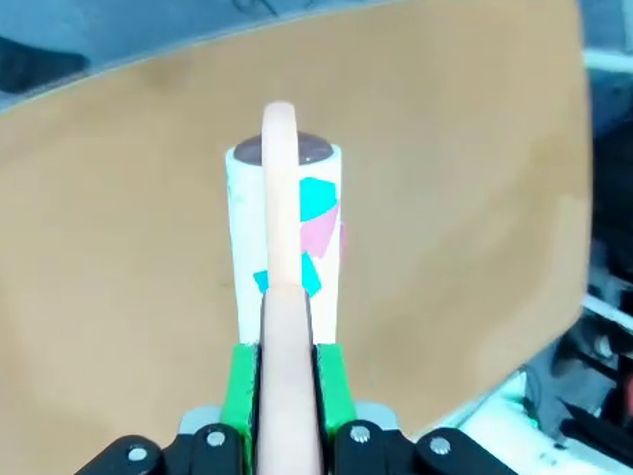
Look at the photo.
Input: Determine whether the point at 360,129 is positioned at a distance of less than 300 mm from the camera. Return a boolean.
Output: False
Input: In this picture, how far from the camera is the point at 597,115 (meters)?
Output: 2.040 m.
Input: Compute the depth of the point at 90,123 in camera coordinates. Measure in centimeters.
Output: 36.5 cm.
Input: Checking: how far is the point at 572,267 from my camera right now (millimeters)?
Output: 805 mm.
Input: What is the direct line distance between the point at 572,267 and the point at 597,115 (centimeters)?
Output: 162.7 cm.
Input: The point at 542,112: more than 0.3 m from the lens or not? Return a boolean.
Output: True
